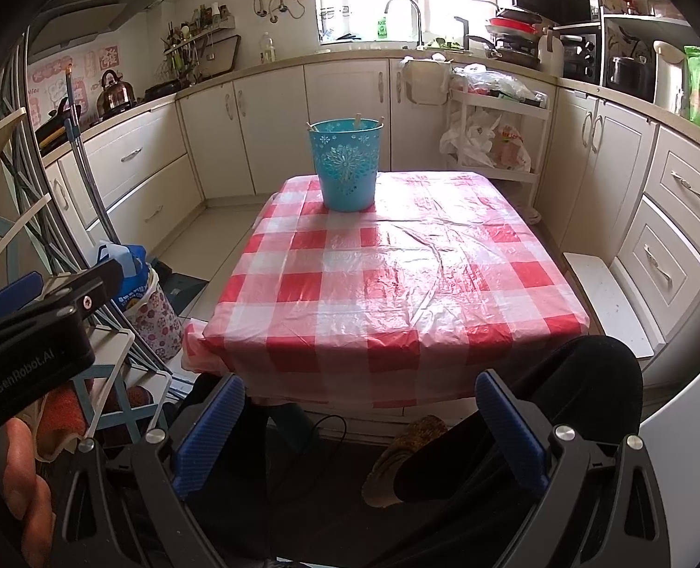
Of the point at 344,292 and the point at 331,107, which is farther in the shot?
the point at 331,107

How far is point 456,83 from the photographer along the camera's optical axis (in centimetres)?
79.6

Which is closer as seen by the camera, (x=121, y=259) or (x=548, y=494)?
(x=548, y=494)

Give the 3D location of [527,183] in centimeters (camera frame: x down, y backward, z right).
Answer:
(-43.2, -98.1, 74.1)

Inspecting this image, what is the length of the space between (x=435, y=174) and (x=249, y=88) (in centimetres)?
105.7

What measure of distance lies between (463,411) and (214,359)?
1.976 feet

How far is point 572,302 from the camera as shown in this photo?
1.009ft

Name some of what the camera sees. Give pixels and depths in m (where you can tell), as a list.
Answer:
- red-and-white checked plastic cloth [396, 283]: 0.370 m
- floral bin [154, 320]: 0.720 m
- turquoise perforated bucket [346, 164]: 0.458 m
- white cart [498, 130]

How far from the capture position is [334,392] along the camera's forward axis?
0.337 metres

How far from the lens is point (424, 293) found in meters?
0.350

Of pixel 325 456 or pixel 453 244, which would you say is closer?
pixel 453 244

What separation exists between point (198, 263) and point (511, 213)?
1.248m

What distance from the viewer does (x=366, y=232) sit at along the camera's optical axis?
0.469m

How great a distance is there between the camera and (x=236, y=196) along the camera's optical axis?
60.32 inches

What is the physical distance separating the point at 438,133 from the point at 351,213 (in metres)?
0.882

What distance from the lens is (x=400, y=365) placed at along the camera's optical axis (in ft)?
0.997

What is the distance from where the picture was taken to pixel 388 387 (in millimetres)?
325

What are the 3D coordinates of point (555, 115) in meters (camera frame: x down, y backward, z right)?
(-0.760, -0.842, 0.890)
